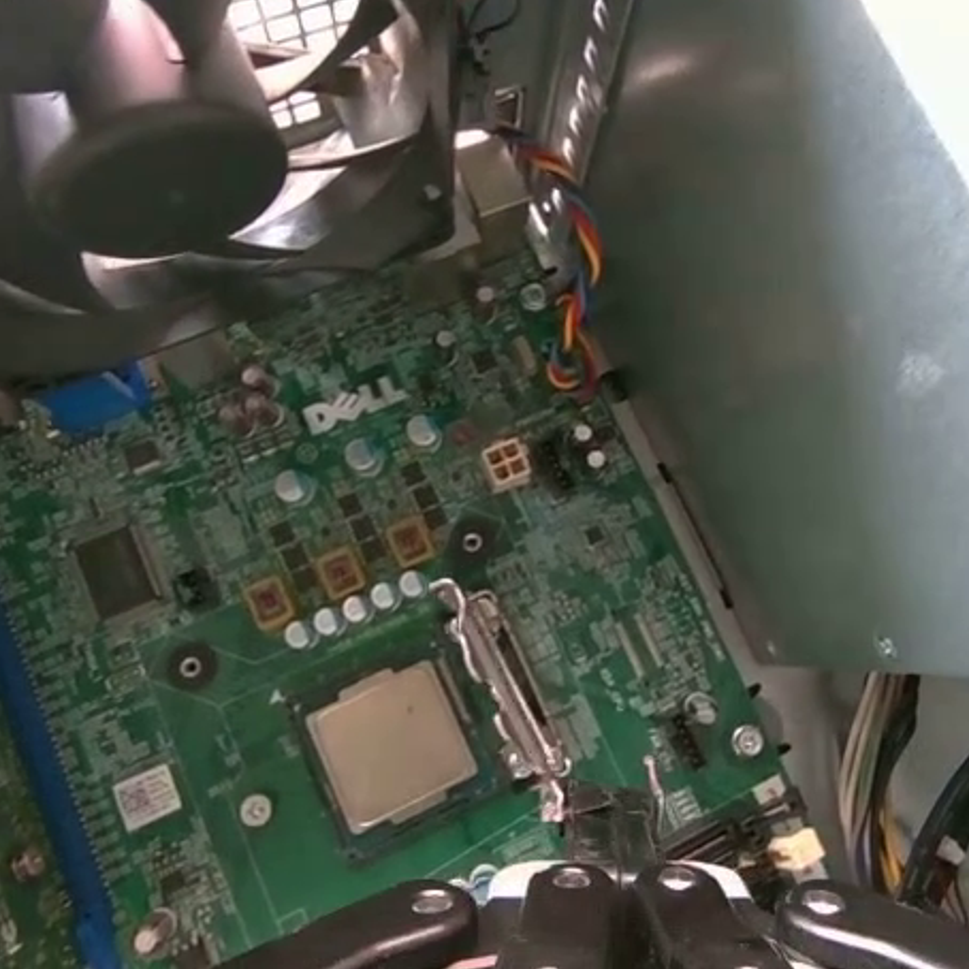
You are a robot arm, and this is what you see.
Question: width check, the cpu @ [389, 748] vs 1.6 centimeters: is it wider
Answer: Yes.

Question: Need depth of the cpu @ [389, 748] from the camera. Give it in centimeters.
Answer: It's about 20.1 centimeters away.

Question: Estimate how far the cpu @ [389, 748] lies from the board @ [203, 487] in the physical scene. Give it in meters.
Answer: They're about 0.081 meters apart.

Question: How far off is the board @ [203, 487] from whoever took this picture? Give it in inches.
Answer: Its depth is about 8.5 inches.

